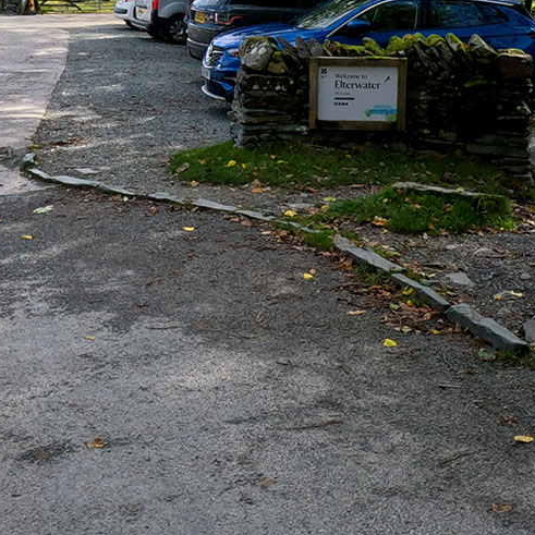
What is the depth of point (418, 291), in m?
5.719
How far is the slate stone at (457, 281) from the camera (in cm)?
603.9
